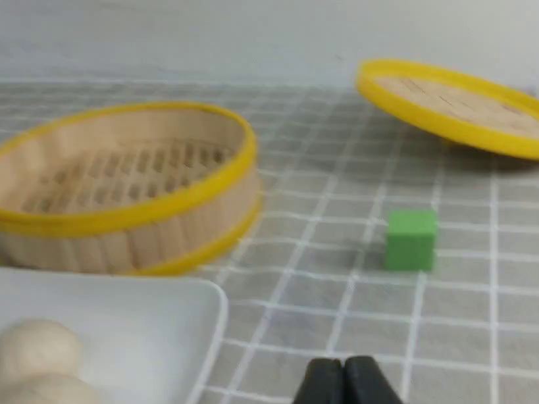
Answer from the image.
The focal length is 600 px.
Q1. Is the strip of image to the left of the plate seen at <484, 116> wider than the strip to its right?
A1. Yes

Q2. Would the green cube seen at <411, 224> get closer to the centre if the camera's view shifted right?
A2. Yes

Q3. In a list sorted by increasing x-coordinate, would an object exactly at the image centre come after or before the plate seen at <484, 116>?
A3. Before

